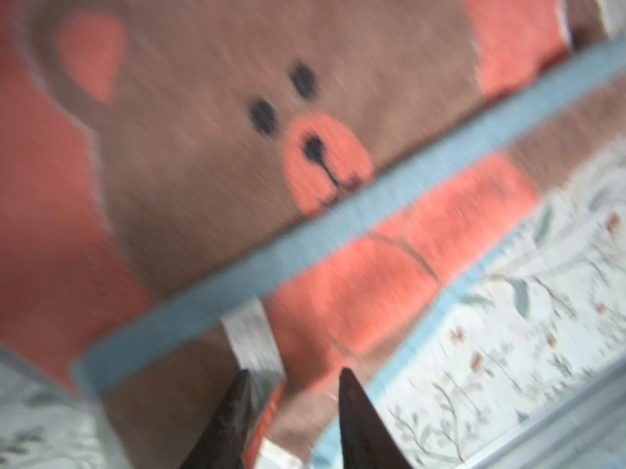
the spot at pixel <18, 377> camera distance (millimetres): 88
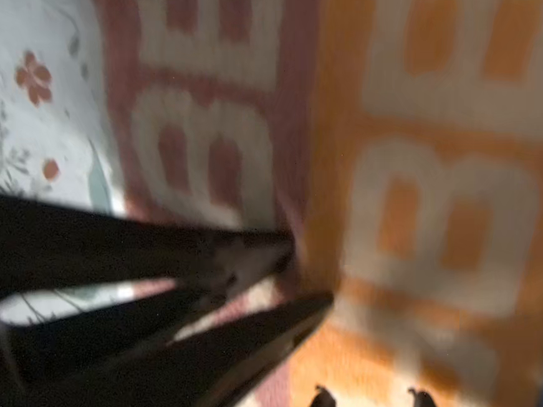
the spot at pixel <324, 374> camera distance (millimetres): 118
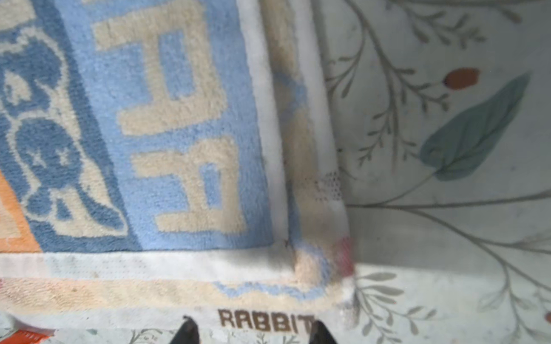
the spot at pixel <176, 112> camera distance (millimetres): 96
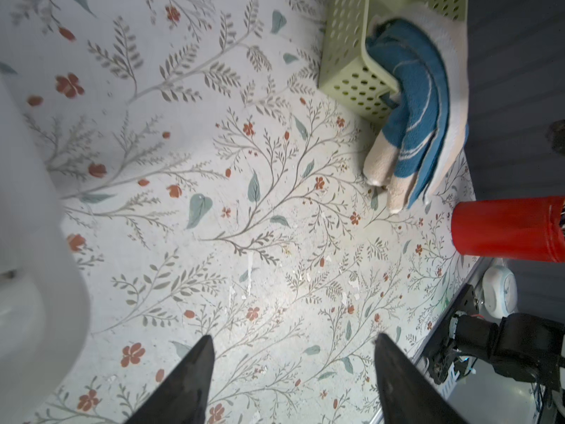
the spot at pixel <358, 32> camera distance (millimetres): 243
